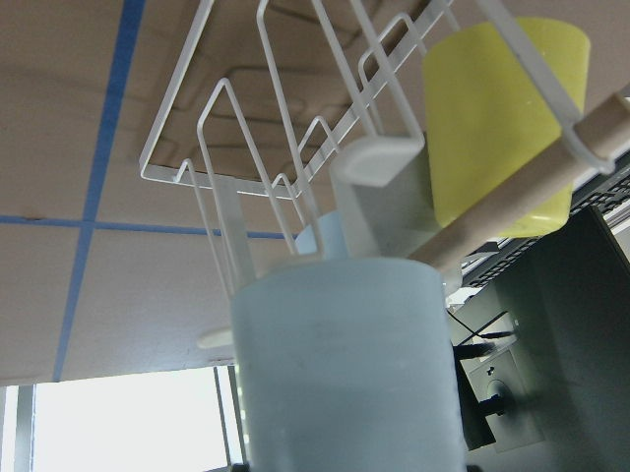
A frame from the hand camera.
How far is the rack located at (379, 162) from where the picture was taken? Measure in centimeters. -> The depth is 13.5 centimeters.
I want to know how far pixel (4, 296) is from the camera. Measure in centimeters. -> The depth is 43.3 centimeters.
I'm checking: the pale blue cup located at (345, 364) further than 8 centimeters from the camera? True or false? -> true
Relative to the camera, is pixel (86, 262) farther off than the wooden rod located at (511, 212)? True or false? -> true
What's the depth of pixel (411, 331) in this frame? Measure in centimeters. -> Looks like 11.9 centimeters.
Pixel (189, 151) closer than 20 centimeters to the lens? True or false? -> false
